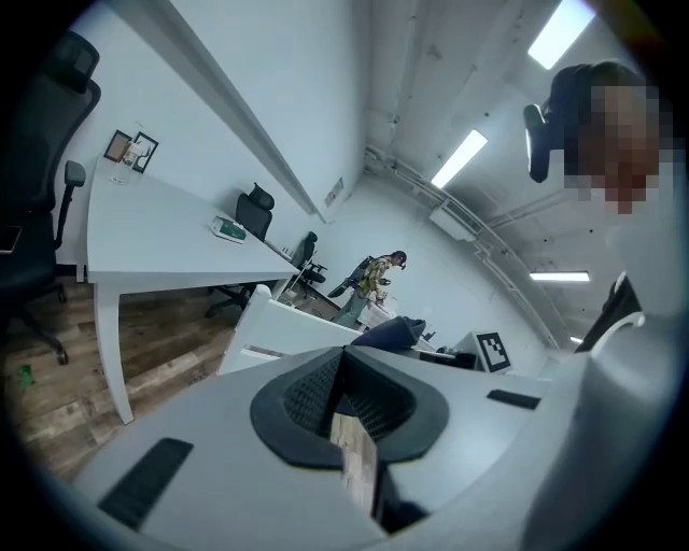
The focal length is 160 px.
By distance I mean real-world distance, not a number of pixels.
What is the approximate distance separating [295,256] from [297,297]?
0.858 m

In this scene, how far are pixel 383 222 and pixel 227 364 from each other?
140.80 inches

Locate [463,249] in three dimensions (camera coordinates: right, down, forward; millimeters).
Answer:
(2778, -515, 3210)

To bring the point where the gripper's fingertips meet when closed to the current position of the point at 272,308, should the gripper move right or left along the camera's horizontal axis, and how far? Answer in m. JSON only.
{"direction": "left", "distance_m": 0.130}

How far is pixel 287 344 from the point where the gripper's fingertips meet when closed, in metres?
0.245

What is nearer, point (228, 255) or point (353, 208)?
point (228, 255)

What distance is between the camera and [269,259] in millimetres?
815

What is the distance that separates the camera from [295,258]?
3.072 meters

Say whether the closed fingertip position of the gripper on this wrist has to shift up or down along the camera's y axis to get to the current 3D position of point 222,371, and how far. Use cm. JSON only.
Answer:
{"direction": "down", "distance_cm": 14.6}

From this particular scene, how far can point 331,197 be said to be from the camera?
111.57 inches

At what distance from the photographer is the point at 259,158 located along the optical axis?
1.212 meters

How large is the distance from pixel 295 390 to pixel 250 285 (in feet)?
4.027

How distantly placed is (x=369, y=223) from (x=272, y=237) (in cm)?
208.8

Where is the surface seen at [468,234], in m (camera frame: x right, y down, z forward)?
(2.406, -0.715, 2.595)

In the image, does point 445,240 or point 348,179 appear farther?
point 445,240

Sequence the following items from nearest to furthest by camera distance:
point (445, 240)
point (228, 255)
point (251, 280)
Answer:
1. point (228, 255)
2. point (251, 280)
3. point (445, 240)

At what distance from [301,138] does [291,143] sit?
5.88 inches

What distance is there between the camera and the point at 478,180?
1959mm

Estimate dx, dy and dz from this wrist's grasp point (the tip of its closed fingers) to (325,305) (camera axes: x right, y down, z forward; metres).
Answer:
(-0.363, 0.646, 3.192)

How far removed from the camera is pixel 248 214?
1266mm

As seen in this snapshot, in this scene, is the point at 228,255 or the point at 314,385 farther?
the point at 228,255

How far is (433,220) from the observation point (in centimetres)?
310.6

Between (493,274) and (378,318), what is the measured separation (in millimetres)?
3598

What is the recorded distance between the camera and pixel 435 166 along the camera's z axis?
2.287 meters

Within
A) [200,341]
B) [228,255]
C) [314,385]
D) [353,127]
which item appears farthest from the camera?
[353,127]

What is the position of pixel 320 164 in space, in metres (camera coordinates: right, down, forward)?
(-0.290, -1.390, 1.859)

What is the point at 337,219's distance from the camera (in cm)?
350.8
